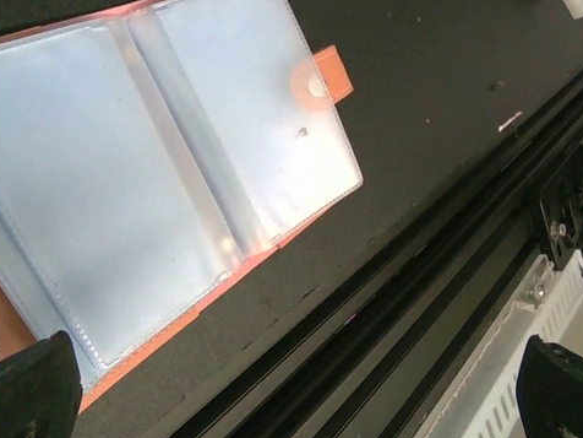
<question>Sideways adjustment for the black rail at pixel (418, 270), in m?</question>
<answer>right 0.066 m</answer>
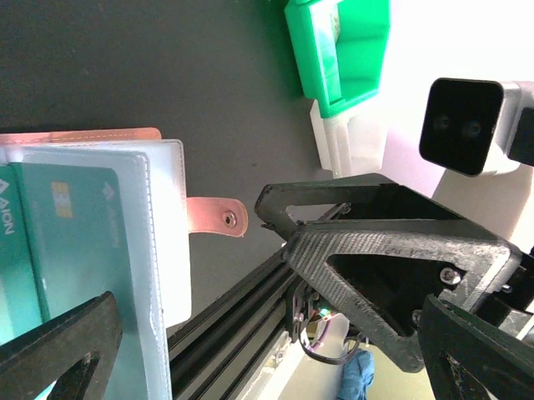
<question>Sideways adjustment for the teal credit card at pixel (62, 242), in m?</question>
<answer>left 0.063 m</answer>
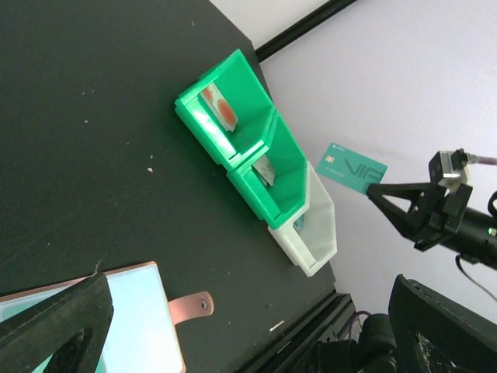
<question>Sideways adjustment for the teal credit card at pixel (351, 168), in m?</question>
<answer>right 0.136 m</answer>
